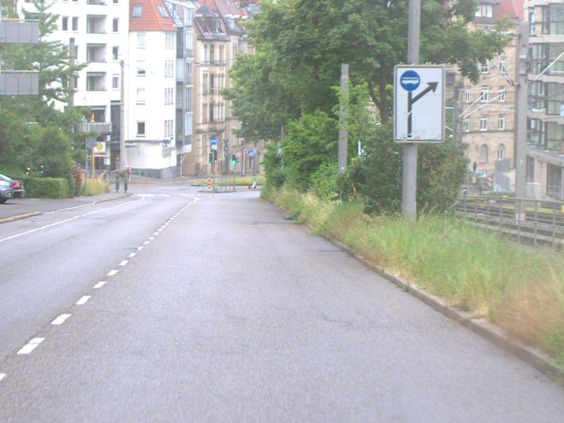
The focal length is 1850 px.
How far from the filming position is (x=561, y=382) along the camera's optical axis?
13.9 m

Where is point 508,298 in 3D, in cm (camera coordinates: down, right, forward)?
(92, 243, 1987)

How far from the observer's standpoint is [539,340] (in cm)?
1615

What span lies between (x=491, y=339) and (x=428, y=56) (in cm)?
1906

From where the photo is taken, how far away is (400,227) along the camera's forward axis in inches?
1383

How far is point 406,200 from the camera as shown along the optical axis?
36.7 metres

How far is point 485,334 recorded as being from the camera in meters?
18.2

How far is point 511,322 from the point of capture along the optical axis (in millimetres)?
18399

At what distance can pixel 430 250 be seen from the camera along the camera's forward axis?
2745cm

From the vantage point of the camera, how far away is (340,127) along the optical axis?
62579 mm

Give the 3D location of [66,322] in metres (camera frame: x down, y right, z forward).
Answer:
(1.11, -2.16, 18.50)

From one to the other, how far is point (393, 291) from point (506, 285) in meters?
5.17

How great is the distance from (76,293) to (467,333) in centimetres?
630

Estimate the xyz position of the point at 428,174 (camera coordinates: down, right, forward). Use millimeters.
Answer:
(-714, 2859, 36195)

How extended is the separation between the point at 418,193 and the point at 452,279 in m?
12.7

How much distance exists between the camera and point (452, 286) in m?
23.2
